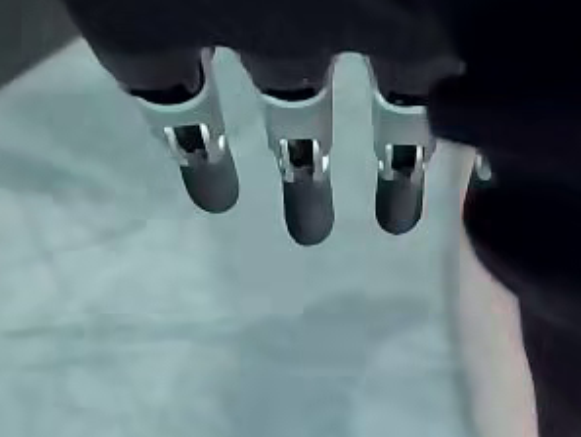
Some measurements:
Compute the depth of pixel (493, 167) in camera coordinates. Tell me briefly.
Its depth is about 5.6 cm.
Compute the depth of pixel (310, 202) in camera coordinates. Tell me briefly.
Its depth is about 19.2 cm.
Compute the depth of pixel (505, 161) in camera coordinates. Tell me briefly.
Its depth is about 5.2 cm.
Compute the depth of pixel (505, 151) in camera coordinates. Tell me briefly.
Its depth is about 5.1 cm.
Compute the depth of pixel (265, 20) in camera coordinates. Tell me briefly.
Its depth is about 7.4 cm.
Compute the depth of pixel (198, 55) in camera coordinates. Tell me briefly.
Its depth is about 12.2 cm.
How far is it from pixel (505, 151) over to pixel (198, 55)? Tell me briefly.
About 8.3 cm, straight-line.
